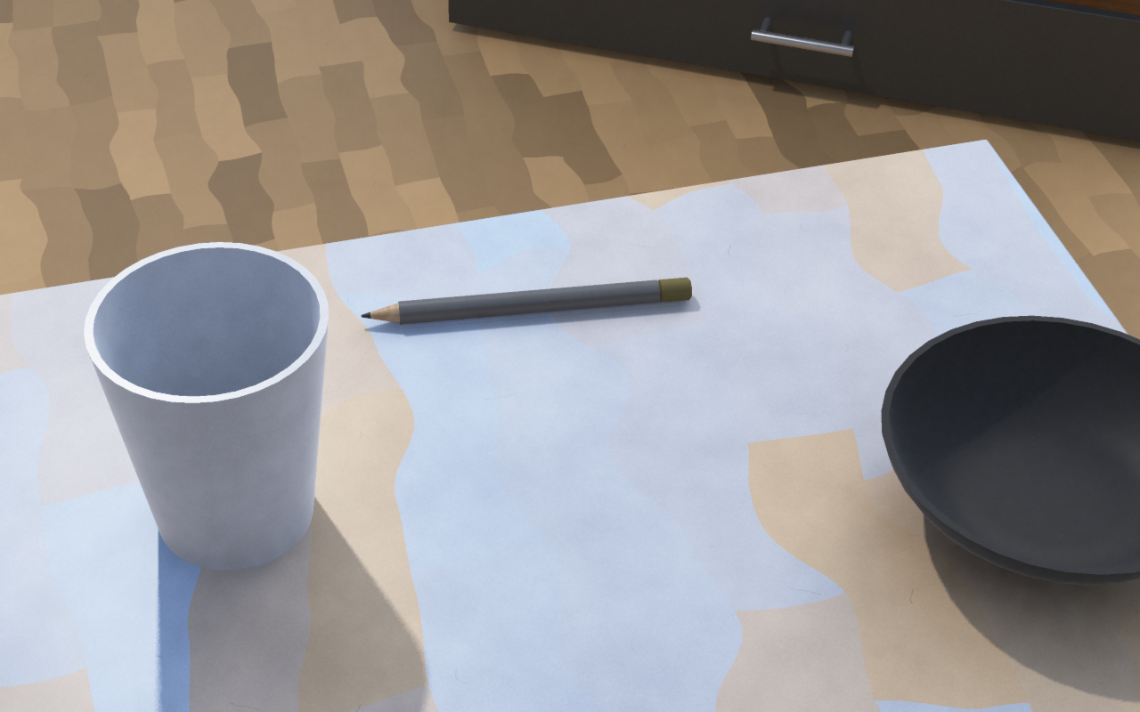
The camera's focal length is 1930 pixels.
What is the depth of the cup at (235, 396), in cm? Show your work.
True span: about 11.8 cm
Opposite edges: (176, 247), (294, 544)
Apparent span = sqrt((294 - 176)^2 + (544 - 247)^2) = 320 px
Depth = focal length * true span / apparent span = 1930 * 11.8 / 320 = 71.2 cm
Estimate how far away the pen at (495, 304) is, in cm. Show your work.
True span: about 14.0 cm
Opposite edges: (361, 316), (691, 288)
Apparent span = sqrt((691 - 361)^2 + (316 - 288)^2) = 331 px
Depth = focal length * true span / apparent span = 1930 * 14.0 / 331 = 81.6 cm
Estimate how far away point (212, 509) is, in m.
0.684
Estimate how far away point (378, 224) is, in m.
1.853
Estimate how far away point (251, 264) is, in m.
0.700
